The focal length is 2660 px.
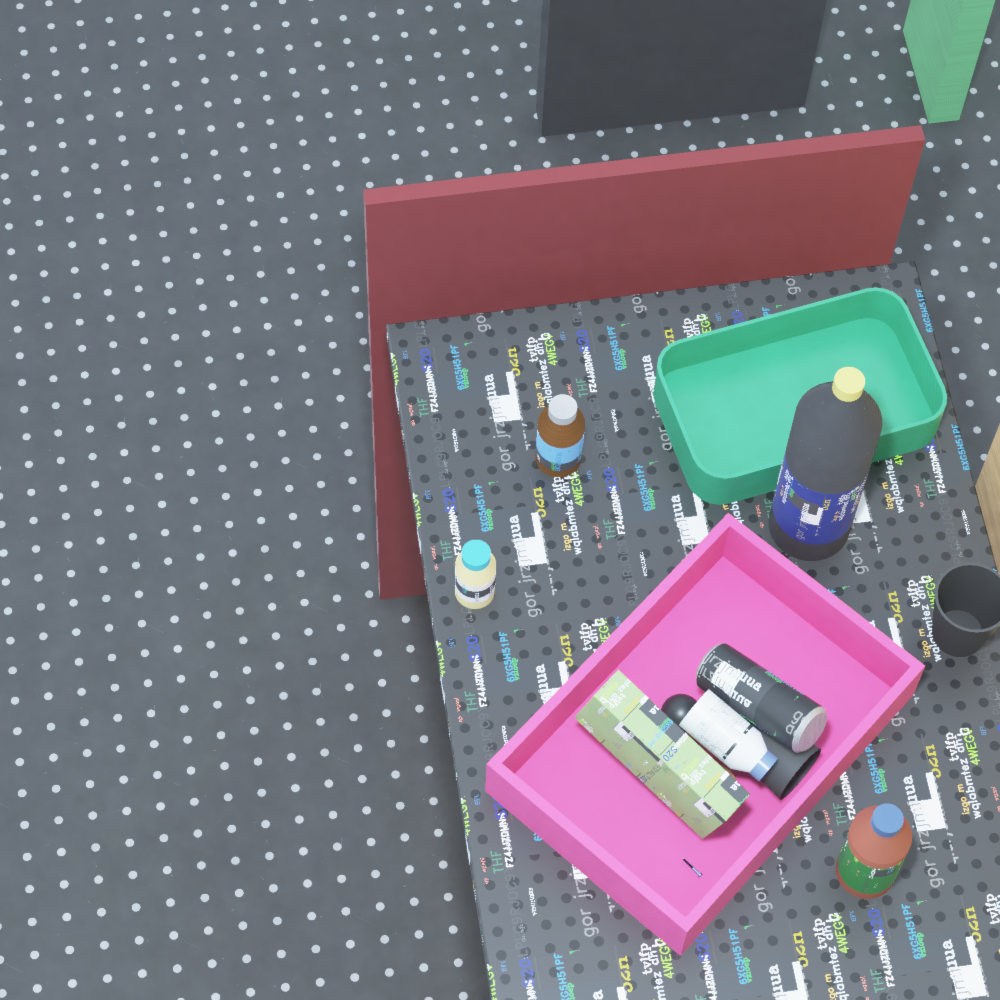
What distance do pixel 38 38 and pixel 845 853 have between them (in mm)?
2219

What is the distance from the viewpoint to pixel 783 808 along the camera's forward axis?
2.634 meters

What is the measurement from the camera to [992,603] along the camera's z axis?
9.097ft

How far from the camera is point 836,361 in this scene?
2.956 meters

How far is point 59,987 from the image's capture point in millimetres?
3522

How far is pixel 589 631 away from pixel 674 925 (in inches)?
14.07

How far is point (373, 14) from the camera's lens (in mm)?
4272

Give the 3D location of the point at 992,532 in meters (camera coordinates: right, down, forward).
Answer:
(0.657, 0.043, 3.543)

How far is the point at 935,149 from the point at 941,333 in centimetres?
33.7

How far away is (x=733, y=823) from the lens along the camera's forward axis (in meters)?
2.702

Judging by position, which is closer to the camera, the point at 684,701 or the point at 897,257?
the point at 684,701

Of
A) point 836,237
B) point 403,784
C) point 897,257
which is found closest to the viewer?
point 836,237

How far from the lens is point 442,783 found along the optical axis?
3.667m

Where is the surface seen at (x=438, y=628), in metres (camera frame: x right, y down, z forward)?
(-0.065, 0.135, 2.798)

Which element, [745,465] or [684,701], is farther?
[745,465]

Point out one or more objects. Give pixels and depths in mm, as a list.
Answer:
- bin (764,377): 2944 mm
- cup (966,608): 2812 mm

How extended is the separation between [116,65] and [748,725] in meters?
2.001

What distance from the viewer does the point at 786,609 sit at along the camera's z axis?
9.233 feet
